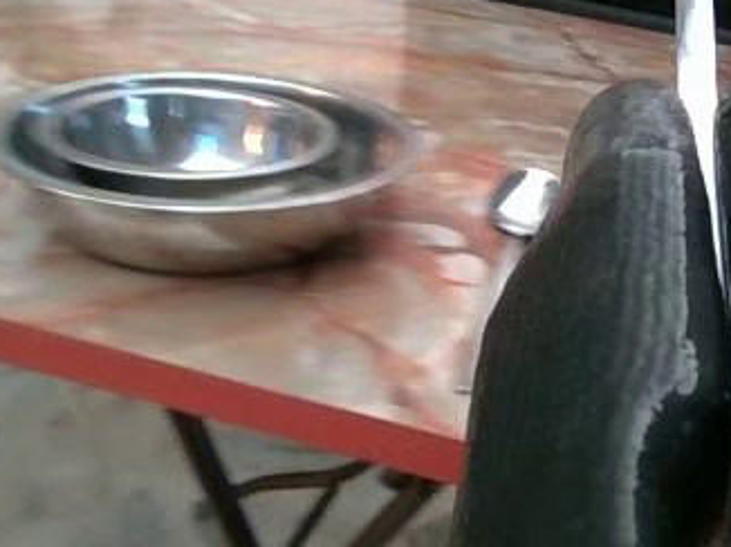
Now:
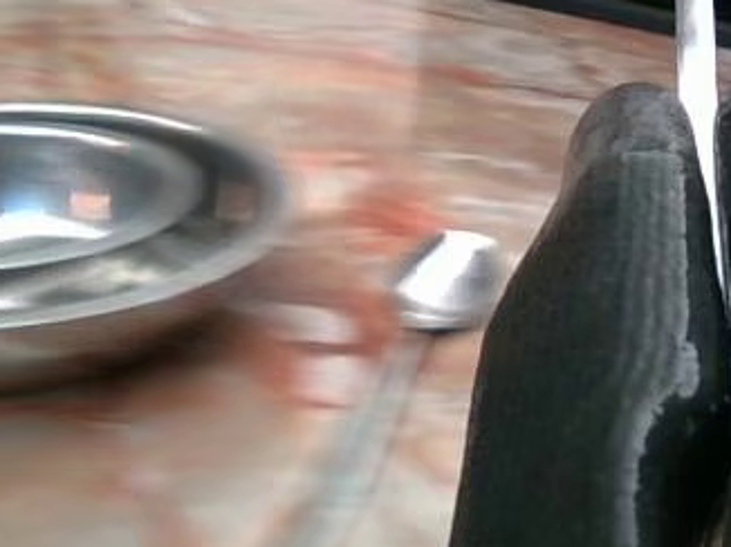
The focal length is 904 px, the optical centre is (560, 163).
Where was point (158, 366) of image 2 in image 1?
[331, 259]
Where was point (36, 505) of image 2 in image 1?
[284, 338]
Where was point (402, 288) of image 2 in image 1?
[499, 209]
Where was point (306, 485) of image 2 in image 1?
[464, 328]
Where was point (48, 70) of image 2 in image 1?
[142, 57]
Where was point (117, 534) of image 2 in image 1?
[347, 353]
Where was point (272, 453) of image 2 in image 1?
[435, 310]
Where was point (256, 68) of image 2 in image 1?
[310, 56]
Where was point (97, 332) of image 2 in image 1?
[309, 221]
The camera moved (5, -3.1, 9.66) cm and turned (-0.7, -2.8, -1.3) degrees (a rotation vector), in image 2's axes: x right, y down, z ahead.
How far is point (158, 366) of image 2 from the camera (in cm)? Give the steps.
Match in image 1: (331, 259)
Lens distortion: small
With the camera's turn undone = (331, 259) rotated by (0.7, 2.8, 1.3) degrees = (376, 242)
Disparity in x = 376 - 158 = 218 px
Pixels from centre = 376 - 560 = -184 px
Depth = (focal length · move right - pixels from centre · move ahead) / disparity = (904 · 5 - (-184) · 9.66) / 218 = (4520 - (-1777.44)) / 218 = 6297.44 / 218 = 28.9 cm
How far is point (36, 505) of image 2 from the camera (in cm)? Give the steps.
Match in image 1: (284, 338)
Lens distortion: small
With the camera's turn undone = (284, 338) rotated by (0.7, 2.8, 1.3) degrees = (328, 319)
Disparity in x = 328 - 36 = 292 px
Pixels from centre = 328 - 560 = -232 px
Depth = (focal length · move right - pixels from centre · move ahead) / disparity = (904 · 5 - (-232) · 9.66) / 292 = (4520 - (-2241.12)) / 292 = 6761.12 / 292 = 23.2 cm
